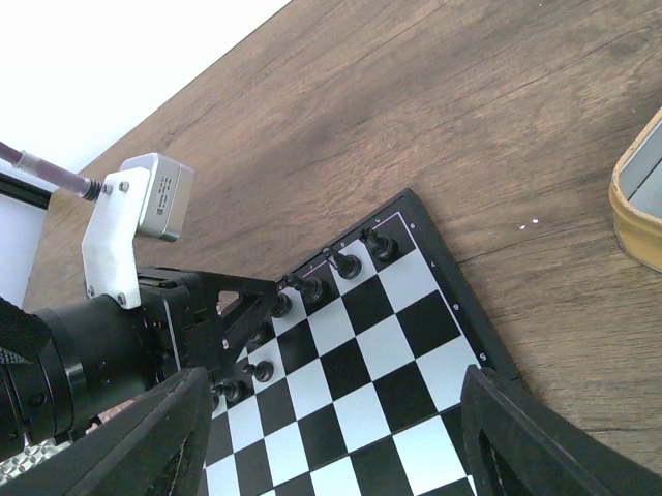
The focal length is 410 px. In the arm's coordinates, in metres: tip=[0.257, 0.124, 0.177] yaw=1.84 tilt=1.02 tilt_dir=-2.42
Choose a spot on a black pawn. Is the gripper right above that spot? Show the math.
Black pawn: at (348, 266)
Going straight down, the gripper lands at: (511, 419)
Offset right in the picture ≈ -0.083 m
Offset up in the picture ≈ 0.099 m
Picture right, in the arm's axes = (cos(yaw), sin(yaw)) = (cos(1.84), sin(1.84)) = (-0.266, 0.964)
Picture up, in the arm's axes = (-sin(yaw), cos(yaw)) = (-0.964, -0.266)
Move = offset right × picture right + offset up × picture up = -0.083 × (-0.266, 0.964) + 0.099 × (-0.964, -0.266) = (-0.073, -0.106) m
New position = tip + move = (0.257, 0.124) + (-0.073, -0.106) = (0.184, 0.018) m
Distance to move = √((-0.073)² + (-0.106)²) = 0.129 m
Lined up (within 0.02 m)? 0.129 ≥ 0.02, so no
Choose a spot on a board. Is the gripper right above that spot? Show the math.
Board: at (357, 412)
Going straight down, the gripper lands at: (511, 419)
Offset right in the picture ≈ -0.087 m
Offset up in the picture ≈ 0.005 m
Picture right, in the arm's axes = (cos(yaw), sin(yaw)) = (cos(1.84), sin(1.84)) = (-0.266, 0.964)
Picture up, in the arm's axes = (-sin(yaw), cos(yaw)) = (-0.964, -0.266)
Move = offset right × picture right + offset up × picture up = -0.087 × (-0.266, 0.964) + 0.005 × (-0.964, -0.266) = (0.018, -0.085) m
New position = tip + move = (0.257, 0.124) + (0.018, -0.085) = (0.275, 0.039) m
Distance to move = √(0.018² + (-0.085)²) = 0.087 m
Lined up (within 0.02 m)? 0.087 ≥ 0.02, so no
